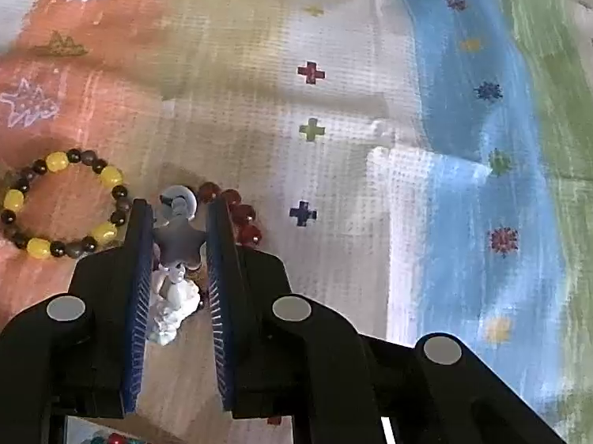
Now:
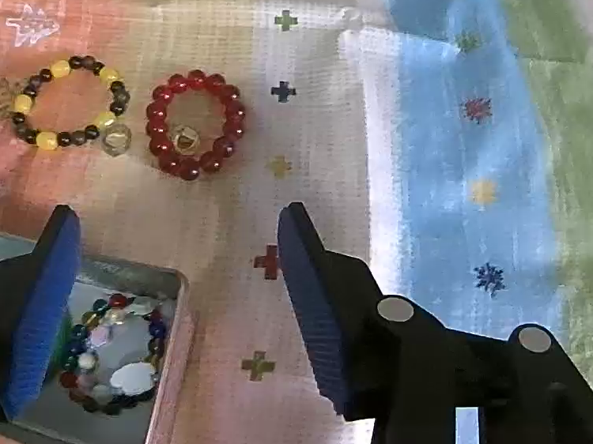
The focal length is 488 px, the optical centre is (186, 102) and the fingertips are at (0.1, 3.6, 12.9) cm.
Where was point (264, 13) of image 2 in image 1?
[288, 118]
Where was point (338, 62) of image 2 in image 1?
[364, 186]
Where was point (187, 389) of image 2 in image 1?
out of view
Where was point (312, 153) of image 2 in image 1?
[328, 290]
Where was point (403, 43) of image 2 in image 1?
[435, 164]
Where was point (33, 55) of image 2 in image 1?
[27, 141]
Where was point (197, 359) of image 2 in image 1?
out of view
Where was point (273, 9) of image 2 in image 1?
[299, 115]
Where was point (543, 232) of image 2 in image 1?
[551, 369]
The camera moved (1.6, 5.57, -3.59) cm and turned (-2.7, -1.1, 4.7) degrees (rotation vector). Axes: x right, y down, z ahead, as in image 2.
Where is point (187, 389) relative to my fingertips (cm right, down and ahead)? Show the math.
In image 1: out of view, so can't triangulate
Depth by eye ≈ 21.5 cm
Right of the camera ≈ 0.0 cm
Down from the camera ≈ 14.5 cm
Offset = (right, down, depth) - fingertips = (0.0, 14.5, 21.5) - (0.1, 3.6, 12.9) = (-0.1, 10.9, 8.6) cm
Between the fingers? no
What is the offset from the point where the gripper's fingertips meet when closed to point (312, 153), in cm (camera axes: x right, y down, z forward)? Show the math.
In image 1: (328, 290)
Lens distortion: too large to triangulate
Depth by eye ≈ 28.9 cm
Right of the camera ≈ 7.6 cm
Down from the camera ≈ 3.1 cm
Offset = (right, down, depth) - fingertips = (7.6, 3.1, 28.9) - (0.1, 3.6, 12.9) = (7.5, -0.5, 16.0) cm
Between the fingers? no
